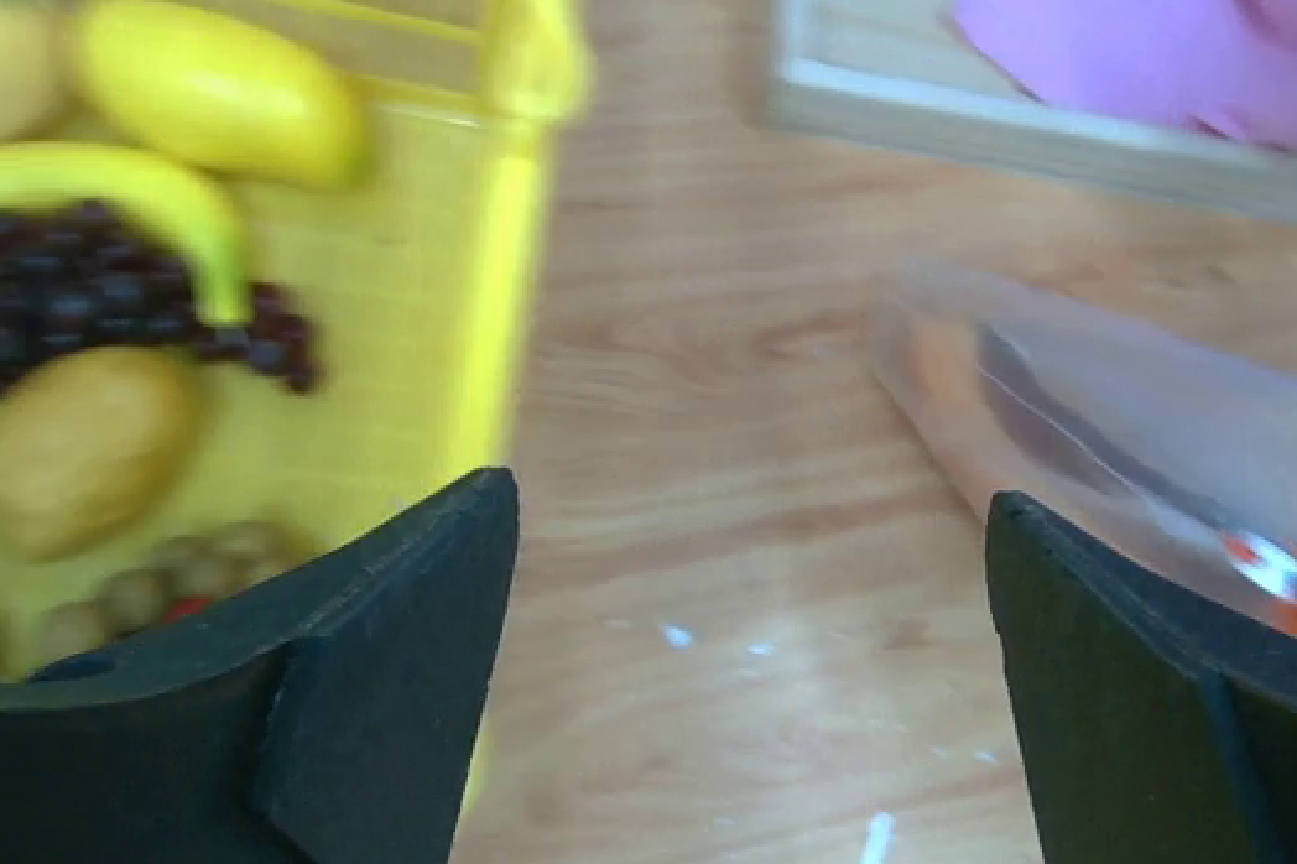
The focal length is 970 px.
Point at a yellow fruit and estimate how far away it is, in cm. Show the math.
Location: (219, 90)
Endpoints: (195, 164), (242, 23)
Span in pixels = sqrt((242 - 195)^2 + (164 - 23)^2) = 149 px
True span: about 6.4 cm
Depth = focal length * true span / span in pixels = 970 * 6.4 / 149 = 41.7 cm
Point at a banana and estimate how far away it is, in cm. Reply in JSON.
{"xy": [82, 186], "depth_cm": 39.7}
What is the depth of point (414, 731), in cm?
10.8
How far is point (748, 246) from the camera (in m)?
0.51
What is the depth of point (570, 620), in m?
0.45
